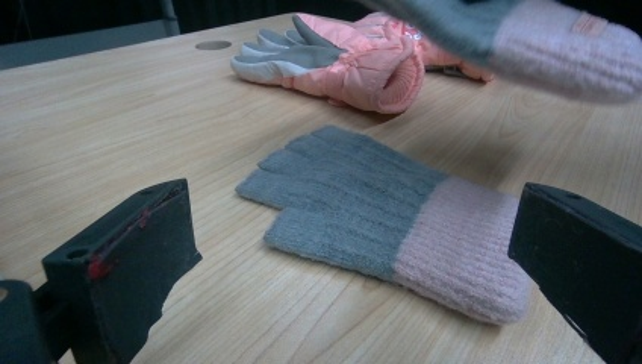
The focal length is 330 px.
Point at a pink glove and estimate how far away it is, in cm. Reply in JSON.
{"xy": [380, 26], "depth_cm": 38.3}
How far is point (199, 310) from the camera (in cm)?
14.0
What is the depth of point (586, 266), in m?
0.07
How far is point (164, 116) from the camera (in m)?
0.28
